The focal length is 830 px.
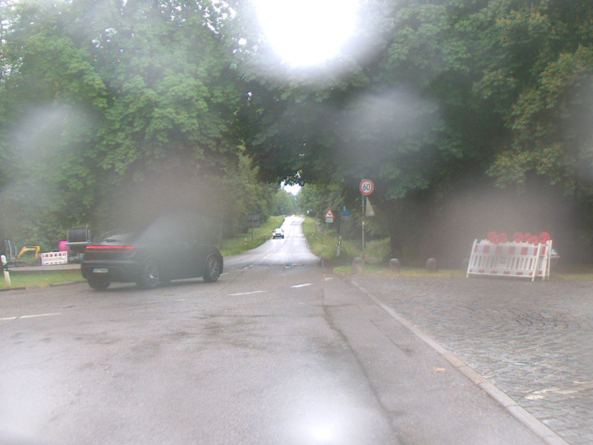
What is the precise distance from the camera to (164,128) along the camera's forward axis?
1322 inches

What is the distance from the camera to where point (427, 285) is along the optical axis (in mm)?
21301

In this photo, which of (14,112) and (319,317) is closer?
(319,317)

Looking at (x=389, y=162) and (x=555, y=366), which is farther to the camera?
(x=389, y=162)

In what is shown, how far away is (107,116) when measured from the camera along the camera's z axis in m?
34.8

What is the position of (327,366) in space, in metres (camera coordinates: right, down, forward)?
(0.34, 1.48, 8.99)

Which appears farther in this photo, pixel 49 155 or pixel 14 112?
pixel 49 155

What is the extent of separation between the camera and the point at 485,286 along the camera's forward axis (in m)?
20.9

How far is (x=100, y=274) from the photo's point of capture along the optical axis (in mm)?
21337

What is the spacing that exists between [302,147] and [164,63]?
6853 mm

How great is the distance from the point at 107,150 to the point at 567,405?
30515 mm

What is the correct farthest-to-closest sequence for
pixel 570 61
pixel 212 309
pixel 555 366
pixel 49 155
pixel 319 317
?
1. pixel 49 155
2. pixel 570 61
3. pixel 212 309
4. pixel 319 317
5. pixel 555 366

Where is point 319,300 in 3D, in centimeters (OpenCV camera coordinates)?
(49, 159, 1797)

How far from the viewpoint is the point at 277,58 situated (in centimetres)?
3573

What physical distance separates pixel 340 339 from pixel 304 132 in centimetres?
2581

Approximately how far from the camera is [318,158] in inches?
1417

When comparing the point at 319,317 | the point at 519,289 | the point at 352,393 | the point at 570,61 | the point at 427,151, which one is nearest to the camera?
the point at 352,393

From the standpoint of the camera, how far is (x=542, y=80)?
30785mm

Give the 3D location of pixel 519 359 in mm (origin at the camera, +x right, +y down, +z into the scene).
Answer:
(2507, 1463, 9291)

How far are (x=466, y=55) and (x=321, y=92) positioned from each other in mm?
6025

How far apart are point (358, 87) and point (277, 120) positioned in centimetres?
407

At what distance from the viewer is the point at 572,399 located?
7043 mm

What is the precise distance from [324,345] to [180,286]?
42.1 feet
